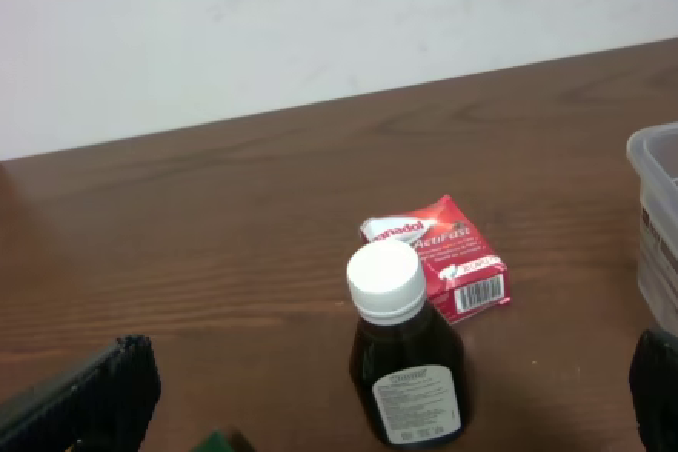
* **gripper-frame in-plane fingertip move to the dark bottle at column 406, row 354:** right 1.1 cm, down 8.3 cm
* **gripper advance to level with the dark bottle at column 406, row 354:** 8.3 cm
